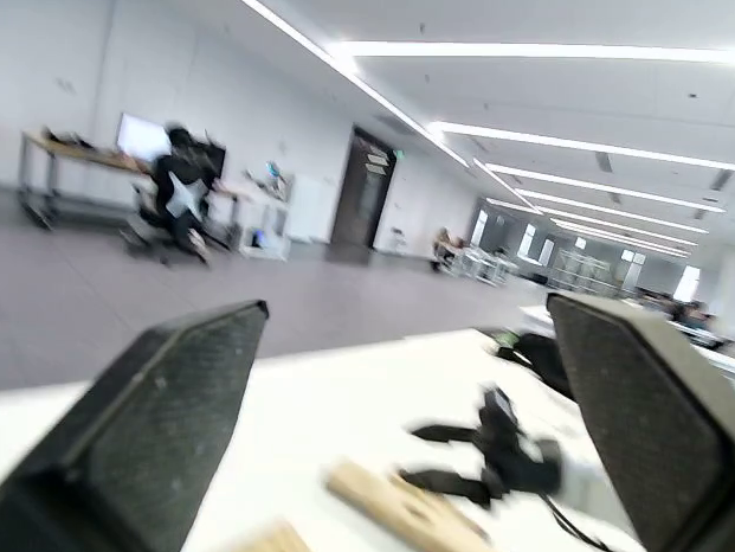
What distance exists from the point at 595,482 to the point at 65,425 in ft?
1.488

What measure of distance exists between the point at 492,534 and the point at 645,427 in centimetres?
45.9

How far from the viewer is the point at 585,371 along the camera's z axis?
0.076 m

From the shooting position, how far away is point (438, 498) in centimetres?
40.2

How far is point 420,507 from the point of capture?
390 millimetres

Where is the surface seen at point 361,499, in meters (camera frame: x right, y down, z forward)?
(-0.007, 0.249, 0.389)

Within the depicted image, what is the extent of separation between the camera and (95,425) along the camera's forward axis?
1.94 inches

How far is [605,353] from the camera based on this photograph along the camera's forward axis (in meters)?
0.068

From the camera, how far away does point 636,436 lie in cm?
6.0

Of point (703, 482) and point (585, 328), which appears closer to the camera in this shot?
point (703, 482)

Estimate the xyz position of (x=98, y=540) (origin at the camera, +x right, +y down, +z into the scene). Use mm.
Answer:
(-38, 37, 49)

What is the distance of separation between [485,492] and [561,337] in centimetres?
37.9

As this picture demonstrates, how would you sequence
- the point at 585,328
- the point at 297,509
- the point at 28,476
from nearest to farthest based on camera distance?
the point at 28,476 < the point at 585,328 < the point at 297,509

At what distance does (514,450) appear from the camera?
15.00 inches

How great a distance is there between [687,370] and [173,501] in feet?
0.288

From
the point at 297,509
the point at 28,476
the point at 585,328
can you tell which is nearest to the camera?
the point at 28,476

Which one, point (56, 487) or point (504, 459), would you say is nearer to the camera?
point (56, 487)

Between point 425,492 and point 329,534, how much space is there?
4.62 inches

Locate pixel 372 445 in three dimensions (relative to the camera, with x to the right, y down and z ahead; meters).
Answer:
(0.007, 0.250, 0.514)

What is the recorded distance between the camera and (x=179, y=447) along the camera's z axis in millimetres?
63

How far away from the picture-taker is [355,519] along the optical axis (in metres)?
0.380
